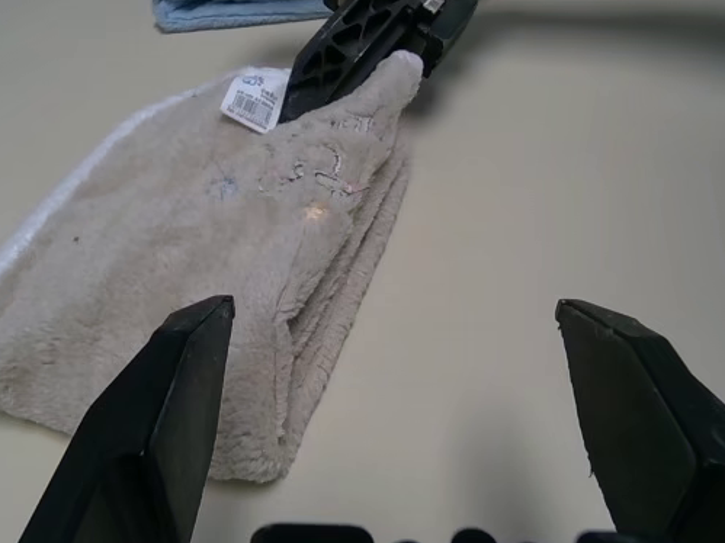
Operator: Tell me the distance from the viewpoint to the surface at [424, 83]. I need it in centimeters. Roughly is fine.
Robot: 33 centimeters
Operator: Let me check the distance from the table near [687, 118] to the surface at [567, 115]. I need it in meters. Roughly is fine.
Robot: 0.05 meters
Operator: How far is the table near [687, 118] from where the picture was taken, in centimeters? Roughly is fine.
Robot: 27 centimeters
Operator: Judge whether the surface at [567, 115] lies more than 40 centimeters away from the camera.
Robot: no
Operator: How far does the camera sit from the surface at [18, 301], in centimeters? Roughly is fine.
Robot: 21 centimeters
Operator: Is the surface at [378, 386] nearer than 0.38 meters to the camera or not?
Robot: yes
